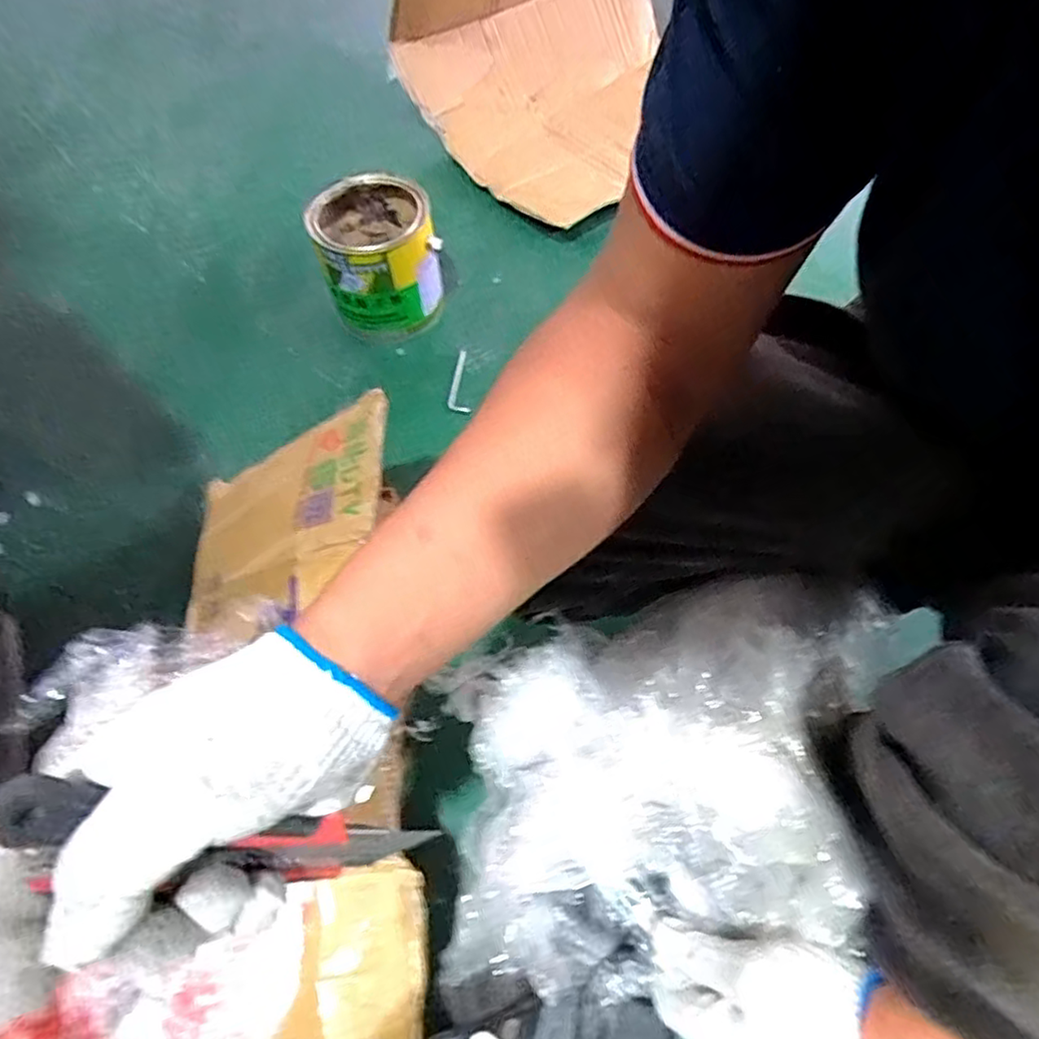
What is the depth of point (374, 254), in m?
0.82
